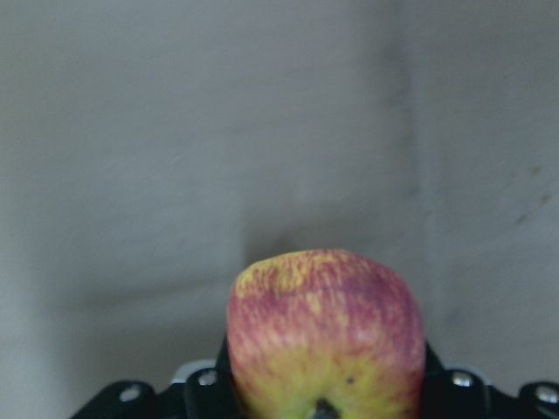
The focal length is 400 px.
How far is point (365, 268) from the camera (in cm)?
12.8
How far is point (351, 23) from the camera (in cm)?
17.7
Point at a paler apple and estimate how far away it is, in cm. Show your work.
Position in the image: (327, 340)
Edge pixels: (227, 334), (423, 334)
Size in the image = 423 − 227 = 196 px
True size ≈ 5.9 cm
Distance = focal length × true size / size in the image = 400 × 5.9 / 196 = 12.0 cm
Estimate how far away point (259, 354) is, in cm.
11.2
